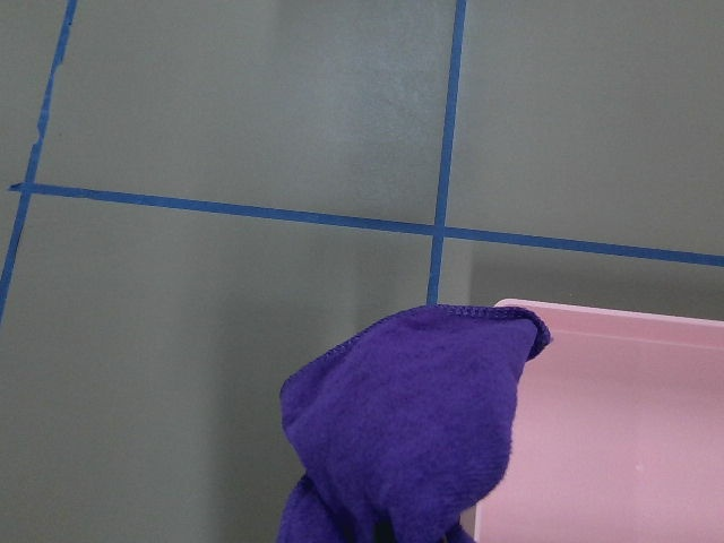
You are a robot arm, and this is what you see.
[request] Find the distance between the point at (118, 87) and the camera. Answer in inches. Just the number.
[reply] 20.9
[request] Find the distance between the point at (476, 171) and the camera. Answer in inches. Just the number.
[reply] 20.0
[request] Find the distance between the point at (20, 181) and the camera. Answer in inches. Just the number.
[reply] 20.3
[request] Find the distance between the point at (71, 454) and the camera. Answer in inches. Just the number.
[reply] 18.6
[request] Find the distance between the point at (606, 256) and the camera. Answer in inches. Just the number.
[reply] 19.4
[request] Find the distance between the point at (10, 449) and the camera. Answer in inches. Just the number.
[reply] 18.6
